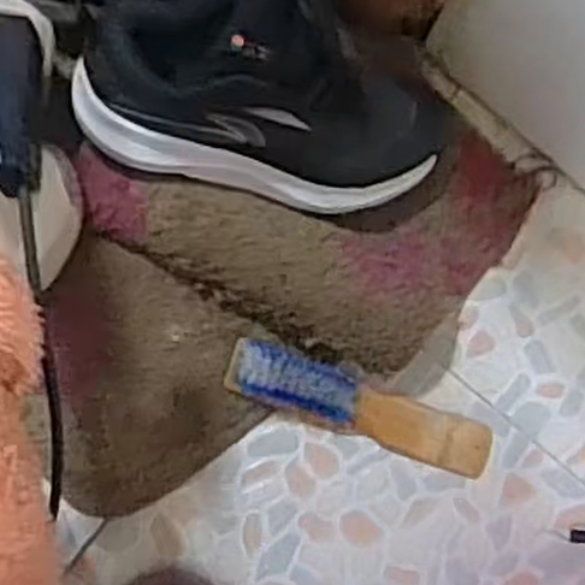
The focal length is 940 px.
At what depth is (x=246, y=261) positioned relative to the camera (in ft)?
2.219

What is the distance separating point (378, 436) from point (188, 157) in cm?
24.9

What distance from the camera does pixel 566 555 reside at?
0.721 metres

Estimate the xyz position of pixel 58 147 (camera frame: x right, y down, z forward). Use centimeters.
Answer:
(-15.8, -9.6, 66.8)

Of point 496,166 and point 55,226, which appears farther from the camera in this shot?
point 496,166

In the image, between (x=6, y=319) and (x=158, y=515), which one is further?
(x=158, y=515)

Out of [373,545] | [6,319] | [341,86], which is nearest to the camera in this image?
[6,319]

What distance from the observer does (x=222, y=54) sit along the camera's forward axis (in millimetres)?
595

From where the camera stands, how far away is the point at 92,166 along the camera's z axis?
0.680 meters

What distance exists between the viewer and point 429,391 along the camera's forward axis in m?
0.735

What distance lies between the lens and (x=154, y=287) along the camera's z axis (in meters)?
0.705

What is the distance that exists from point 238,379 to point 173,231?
4.56 inches

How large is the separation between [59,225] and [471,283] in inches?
12.27

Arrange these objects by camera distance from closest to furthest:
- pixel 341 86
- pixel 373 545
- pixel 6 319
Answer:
pixel 6 319
pixel 341 86
pixel 373 545

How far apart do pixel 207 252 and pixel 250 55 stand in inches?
5.83

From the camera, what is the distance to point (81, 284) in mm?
693

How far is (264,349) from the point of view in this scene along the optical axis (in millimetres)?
693

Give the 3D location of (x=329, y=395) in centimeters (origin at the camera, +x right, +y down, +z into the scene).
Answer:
(2.7, 7.7, 69.5)

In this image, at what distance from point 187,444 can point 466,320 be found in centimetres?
23.9

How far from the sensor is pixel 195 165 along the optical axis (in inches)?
26.31

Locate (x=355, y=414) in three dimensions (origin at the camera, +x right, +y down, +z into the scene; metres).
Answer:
(0.049, 0.094, 0.714)

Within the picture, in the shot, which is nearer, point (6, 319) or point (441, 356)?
point (6, 319)

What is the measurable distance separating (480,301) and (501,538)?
189mm
